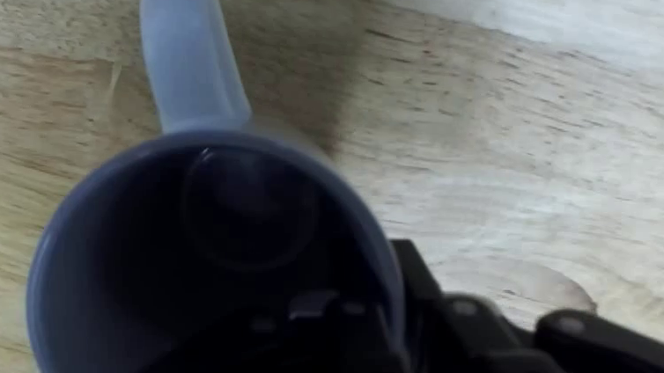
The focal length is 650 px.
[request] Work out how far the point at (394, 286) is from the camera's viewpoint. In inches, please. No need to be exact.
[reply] 5 in.
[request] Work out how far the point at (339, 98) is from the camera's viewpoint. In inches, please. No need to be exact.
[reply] 11 in.
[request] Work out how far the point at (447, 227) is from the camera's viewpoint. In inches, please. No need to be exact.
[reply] 11 in.
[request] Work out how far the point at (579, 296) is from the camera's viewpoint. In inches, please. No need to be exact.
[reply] 11 in.
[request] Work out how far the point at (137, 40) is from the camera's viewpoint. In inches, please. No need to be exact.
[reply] 11 in.
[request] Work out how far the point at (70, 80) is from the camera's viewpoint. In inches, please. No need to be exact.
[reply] 11 in.
